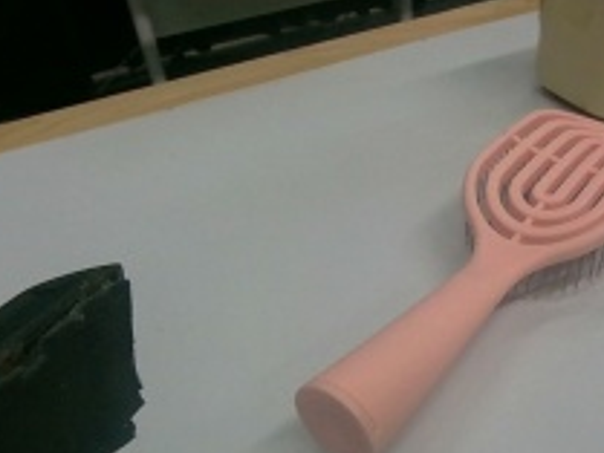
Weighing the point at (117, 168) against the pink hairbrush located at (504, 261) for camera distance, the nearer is the pink hairbrush located at (504, 261).
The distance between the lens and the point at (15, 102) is 1.773m.
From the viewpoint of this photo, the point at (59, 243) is 0.319m away.
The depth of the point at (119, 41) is 1.671m.
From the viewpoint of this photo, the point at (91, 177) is 0.371m away.
